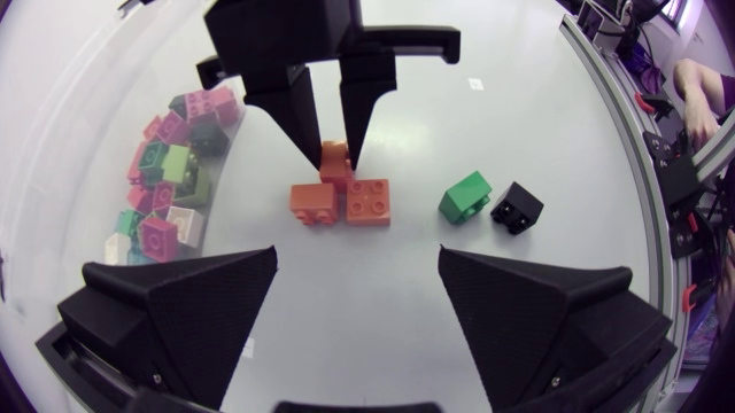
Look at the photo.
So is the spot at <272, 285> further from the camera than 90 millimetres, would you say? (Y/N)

Y

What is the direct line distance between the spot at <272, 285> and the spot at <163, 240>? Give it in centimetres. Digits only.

9.4

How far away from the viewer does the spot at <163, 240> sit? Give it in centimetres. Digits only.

15.4

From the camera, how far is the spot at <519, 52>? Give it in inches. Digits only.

10.9

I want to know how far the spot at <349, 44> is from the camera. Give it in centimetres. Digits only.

11.9

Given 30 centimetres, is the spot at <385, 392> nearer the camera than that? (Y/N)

Y

